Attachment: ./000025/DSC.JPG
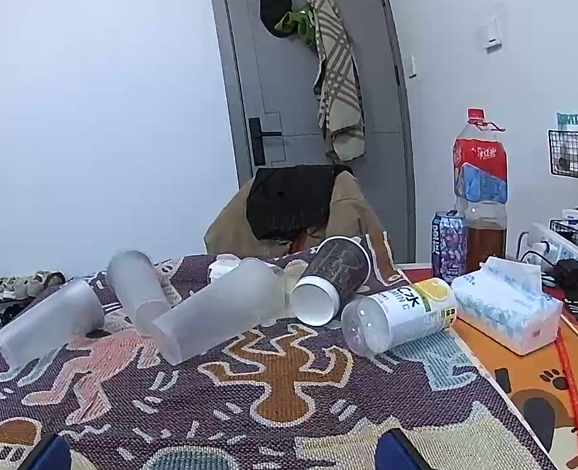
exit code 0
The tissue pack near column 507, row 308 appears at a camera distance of 0.40 m.
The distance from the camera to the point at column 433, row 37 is 1.42 m.
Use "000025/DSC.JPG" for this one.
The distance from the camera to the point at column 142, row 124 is 1.78 m.
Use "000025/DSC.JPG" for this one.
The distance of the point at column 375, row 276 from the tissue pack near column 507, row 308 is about 0.27 m.
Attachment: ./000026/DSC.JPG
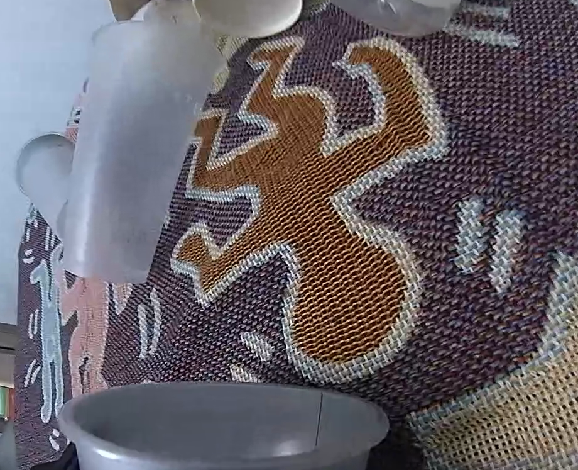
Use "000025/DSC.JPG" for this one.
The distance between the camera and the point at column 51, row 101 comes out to 1.68 m.
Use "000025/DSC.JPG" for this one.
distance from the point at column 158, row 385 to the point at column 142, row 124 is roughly 1.69 m
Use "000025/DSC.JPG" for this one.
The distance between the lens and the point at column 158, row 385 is 0.36 m.
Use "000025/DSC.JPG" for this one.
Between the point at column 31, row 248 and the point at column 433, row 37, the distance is 2.27 m.
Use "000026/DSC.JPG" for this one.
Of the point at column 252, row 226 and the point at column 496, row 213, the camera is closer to the point at column 496, row 213.
